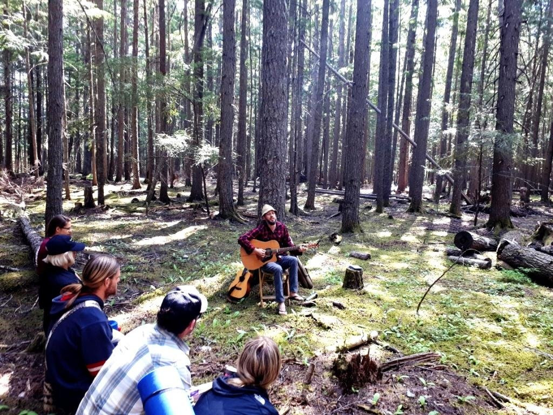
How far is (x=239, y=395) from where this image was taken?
2.02 metres

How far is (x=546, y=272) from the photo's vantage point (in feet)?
22.6

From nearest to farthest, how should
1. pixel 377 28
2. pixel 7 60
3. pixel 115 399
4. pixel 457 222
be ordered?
pixel 115 399
pixel 457 222
pixel 7 60
pixel 377 28

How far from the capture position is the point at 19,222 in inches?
397

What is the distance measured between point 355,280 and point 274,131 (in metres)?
3.24

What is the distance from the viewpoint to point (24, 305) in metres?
5.28

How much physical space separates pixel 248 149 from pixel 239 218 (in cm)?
2226

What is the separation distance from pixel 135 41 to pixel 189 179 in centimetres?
949

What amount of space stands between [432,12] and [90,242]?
1601cm

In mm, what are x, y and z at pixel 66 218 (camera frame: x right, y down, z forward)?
(-2603, 130, 4328)

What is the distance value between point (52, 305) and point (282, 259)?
329 cm

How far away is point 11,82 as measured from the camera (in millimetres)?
27578

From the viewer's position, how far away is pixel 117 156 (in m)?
23.4

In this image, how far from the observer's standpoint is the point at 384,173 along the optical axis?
17578mm

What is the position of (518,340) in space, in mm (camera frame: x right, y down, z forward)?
(3129, 1723, 4527)

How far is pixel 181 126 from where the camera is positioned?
34656mm

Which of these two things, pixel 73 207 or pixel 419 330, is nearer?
pixel 419 330

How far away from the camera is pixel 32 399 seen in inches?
128

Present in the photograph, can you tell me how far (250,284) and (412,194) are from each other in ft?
43.2

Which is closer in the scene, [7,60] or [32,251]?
[32,251]

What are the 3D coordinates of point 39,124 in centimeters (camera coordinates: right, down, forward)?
(-1673, -584, 2466)

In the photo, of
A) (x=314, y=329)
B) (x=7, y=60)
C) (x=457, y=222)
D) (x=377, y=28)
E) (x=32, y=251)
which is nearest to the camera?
(x=314, y=329)

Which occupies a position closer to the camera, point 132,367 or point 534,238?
point 132,367
